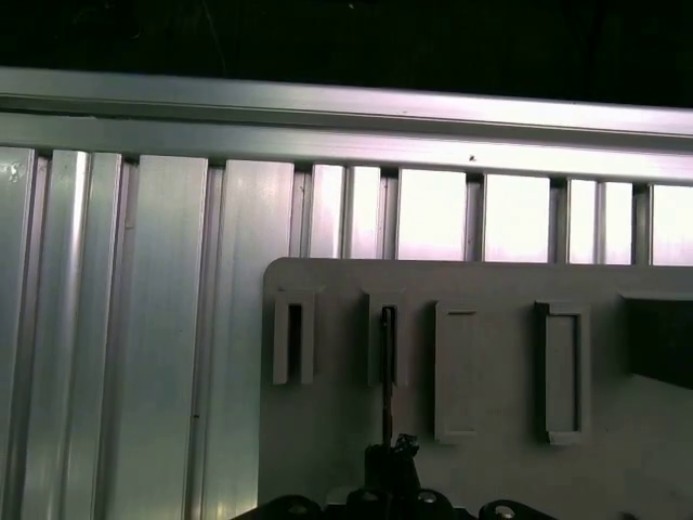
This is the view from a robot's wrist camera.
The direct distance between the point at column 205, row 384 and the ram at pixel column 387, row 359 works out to 82 millimetres.
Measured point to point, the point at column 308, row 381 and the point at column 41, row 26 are 1187 millimetres apart.
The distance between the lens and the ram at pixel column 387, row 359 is 174 millimetres.
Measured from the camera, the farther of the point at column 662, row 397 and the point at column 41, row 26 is the point at column 41, row 26.
